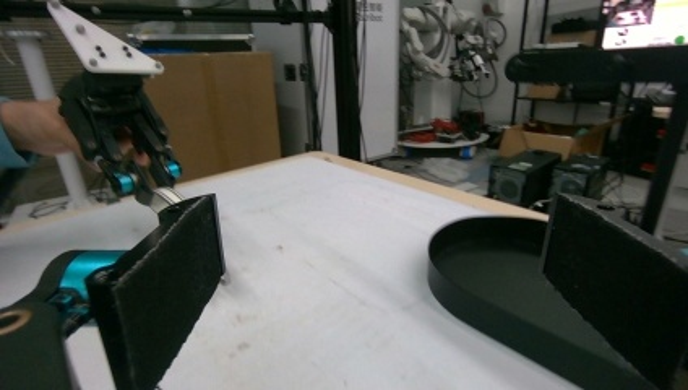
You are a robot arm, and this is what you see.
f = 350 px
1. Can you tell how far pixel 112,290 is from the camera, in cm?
5.4 centimeters
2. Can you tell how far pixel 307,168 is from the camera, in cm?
68.2 centimeters
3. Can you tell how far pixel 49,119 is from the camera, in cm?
33.7 centimeters
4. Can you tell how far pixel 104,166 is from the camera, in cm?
31.8 centimeters
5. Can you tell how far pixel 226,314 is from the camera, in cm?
29.6 centimeters
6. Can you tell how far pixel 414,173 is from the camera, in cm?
264.2 centimeters
